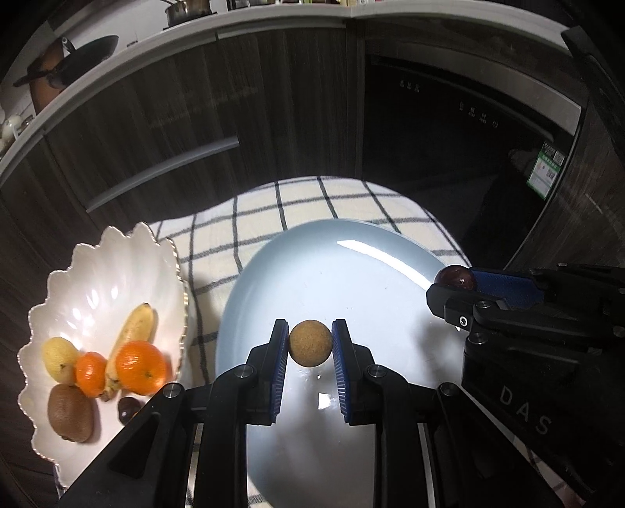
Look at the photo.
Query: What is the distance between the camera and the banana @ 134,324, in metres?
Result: 0.180
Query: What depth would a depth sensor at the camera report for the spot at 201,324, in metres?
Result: 0.214
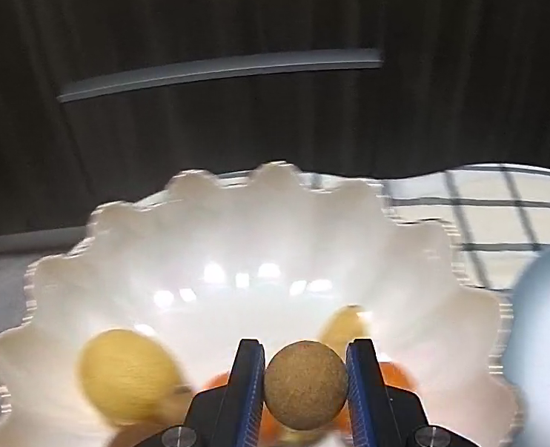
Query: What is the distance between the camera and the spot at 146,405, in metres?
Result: 0.220
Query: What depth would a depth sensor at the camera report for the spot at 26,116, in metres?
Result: 0.788
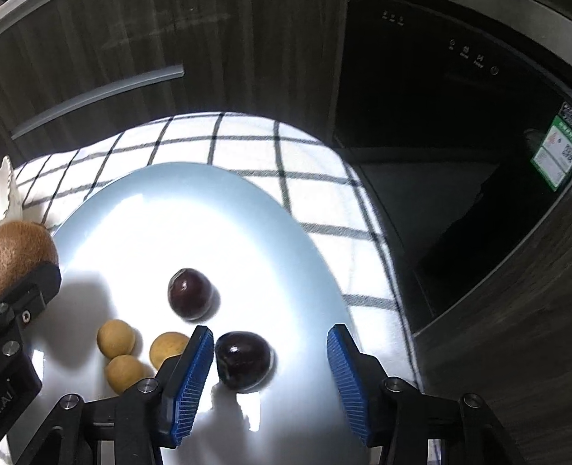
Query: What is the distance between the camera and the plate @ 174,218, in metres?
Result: 0.195
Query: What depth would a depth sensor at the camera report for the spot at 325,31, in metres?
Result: 0.581
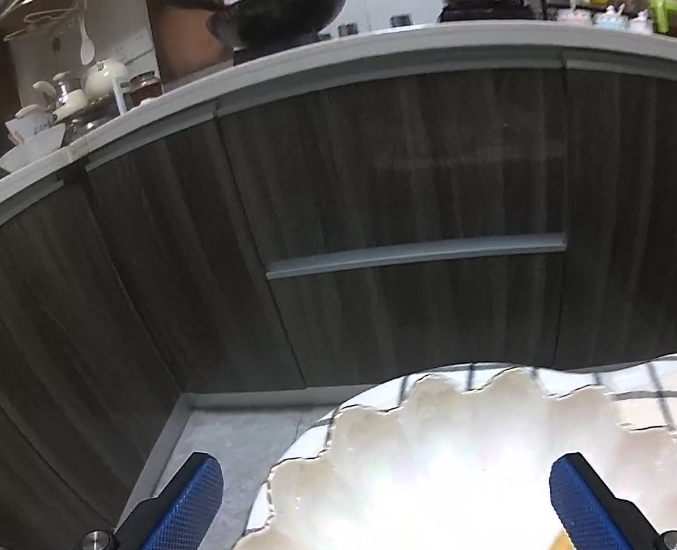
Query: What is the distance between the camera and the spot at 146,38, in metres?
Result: 1.129
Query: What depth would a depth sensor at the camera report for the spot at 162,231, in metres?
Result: 0.825
